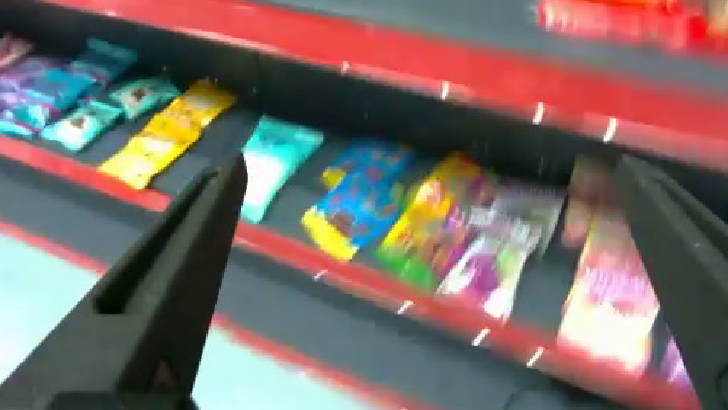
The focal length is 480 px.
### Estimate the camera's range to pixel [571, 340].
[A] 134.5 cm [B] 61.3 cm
[B] 61.3 cm

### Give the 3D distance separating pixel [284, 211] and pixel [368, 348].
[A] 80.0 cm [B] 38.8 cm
[B] 38.8 cm

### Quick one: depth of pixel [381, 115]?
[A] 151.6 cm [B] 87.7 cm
[B] 87.7 cm

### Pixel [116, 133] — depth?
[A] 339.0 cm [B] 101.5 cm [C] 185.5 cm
[B] 101.5 cm

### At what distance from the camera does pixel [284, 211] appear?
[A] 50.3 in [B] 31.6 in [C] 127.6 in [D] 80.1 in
[B] 31.6 in

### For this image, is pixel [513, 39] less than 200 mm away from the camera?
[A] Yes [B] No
[B] No

